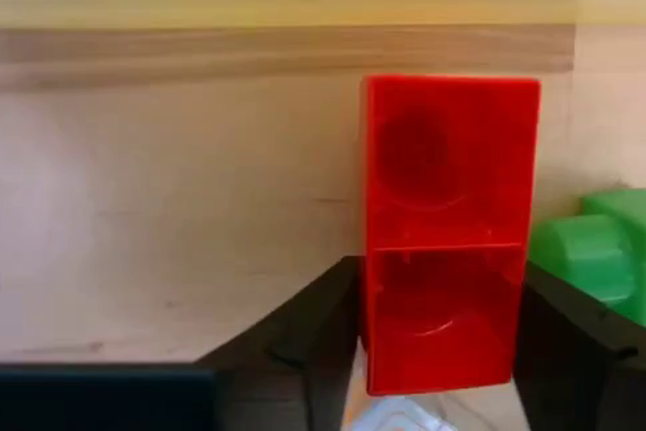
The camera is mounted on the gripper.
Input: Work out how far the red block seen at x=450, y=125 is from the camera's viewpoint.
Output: About 7.9 cm from the camera.
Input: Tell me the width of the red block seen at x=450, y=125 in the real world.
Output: I'd estimate 3.1 cm.
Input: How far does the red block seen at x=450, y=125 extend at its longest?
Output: Probably 6.2 cm.
